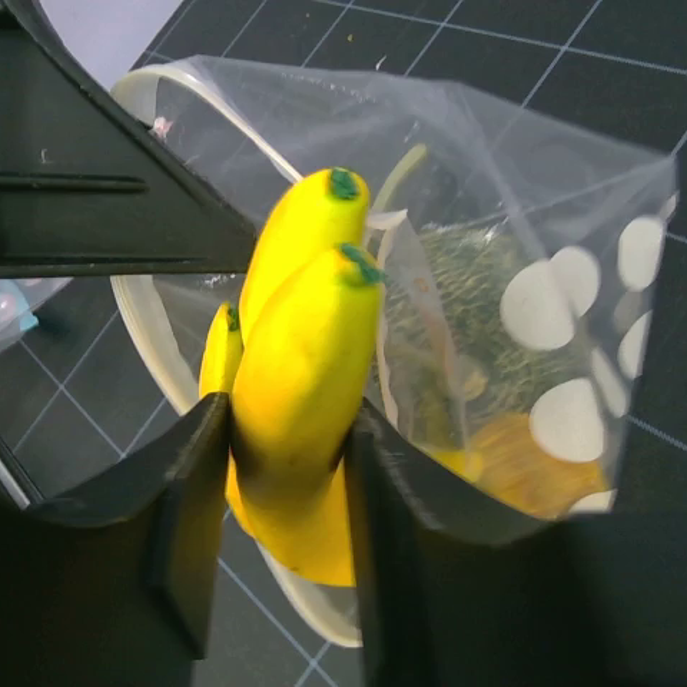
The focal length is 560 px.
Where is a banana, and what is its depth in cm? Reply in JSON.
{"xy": [304, 368], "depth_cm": 9.9}
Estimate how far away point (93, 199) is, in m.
0.15
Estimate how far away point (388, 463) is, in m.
0.09
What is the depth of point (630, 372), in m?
0.31
